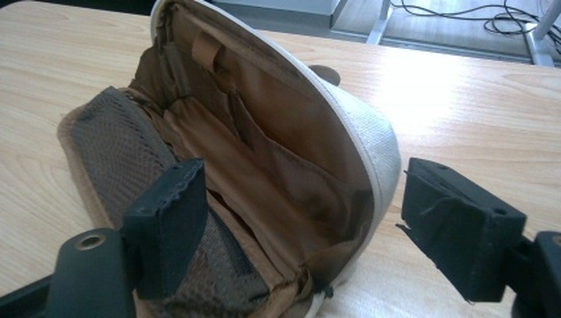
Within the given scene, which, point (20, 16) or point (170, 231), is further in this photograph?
point (20, 16)

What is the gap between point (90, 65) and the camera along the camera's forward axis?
346 mm

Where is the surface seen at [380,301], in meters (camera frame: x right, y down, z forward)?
(0.057, 0.081, 0.162)

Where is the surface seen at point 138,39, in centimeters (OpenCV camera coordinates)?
(-19.0, -16.0, 38.3)

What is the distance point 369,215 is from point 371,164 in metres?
0.022

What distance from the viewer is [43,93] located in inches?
12.35

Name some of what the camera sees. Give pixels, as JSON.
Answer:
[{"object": "mesh pocket", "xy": [113, 133]}]

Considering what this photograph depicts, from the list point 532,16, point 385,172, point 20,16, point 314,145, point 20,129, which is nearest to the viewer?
point 385,172

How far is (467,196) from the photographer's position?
0.070 metres

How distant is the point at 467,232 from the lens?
68 millimetres

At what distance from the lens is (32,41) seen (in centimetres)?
39.4

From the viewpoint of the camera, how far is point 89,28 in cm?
41.3

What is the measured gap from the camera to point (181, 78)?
0.253 m

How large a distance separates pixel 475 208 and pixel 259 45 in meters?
0.116

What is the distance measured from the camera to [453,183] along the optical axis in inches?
3.01

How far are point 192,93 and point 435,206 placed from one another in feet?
0.760

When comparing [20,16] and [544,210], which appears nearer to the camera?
[544,210]

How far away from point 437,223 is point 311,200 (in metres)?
0.096
